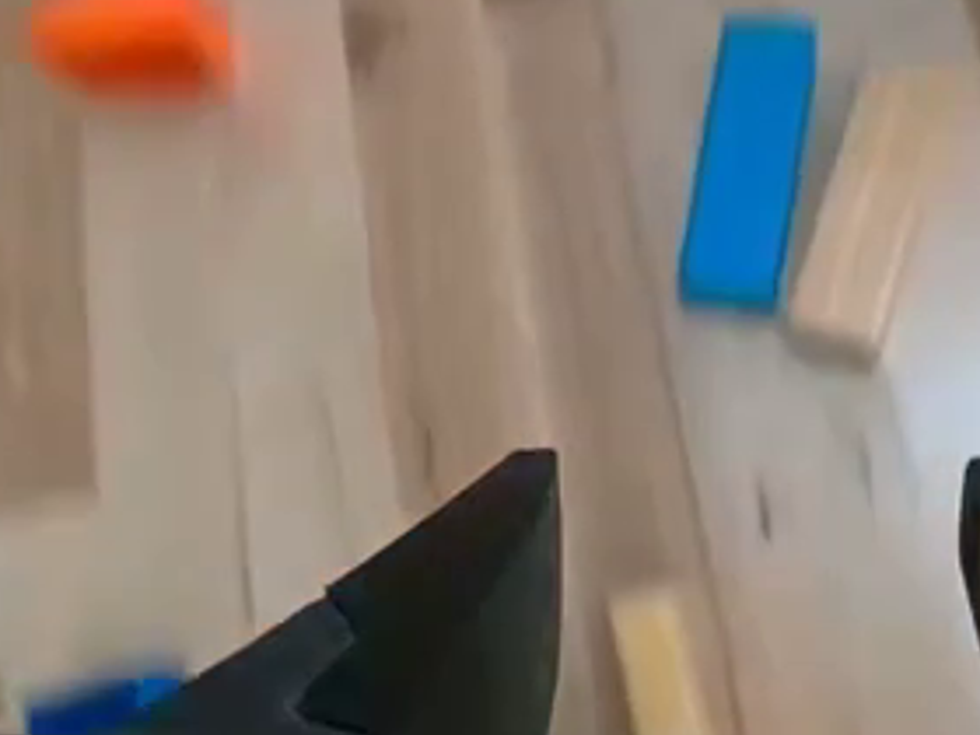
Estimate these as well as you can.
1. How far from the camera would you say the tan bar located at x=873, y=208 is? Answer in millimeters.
The depth is 292 mm.
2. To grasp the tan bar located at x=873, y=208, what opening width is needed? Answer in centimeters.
That'd be about 2.3 cm.
